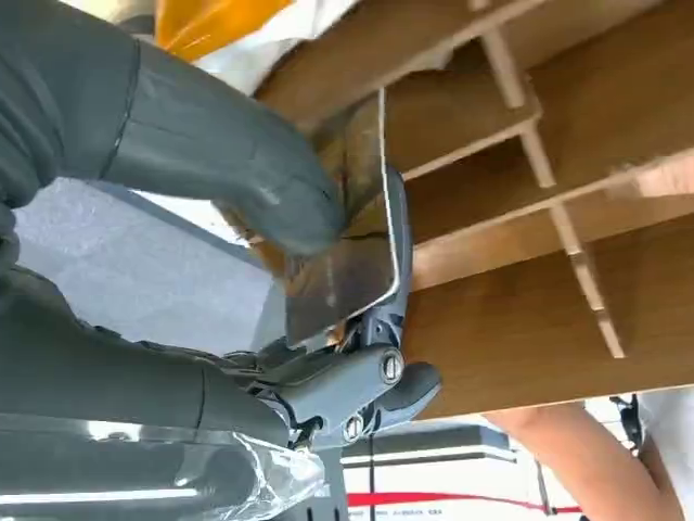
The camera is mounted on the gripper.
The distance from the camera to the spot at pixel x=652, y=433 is 0.703 m.
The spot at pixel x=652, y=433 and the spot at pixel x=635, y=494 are 0.120 m apart.
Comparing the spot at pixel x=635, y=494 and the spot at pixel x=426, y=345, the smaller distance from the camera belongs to the spot at pixel x=426, y=345.
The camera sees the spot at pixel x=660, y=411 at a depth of 0.705 m.
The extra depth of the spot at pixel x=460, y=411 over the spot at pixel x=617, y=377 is 0.034 m.
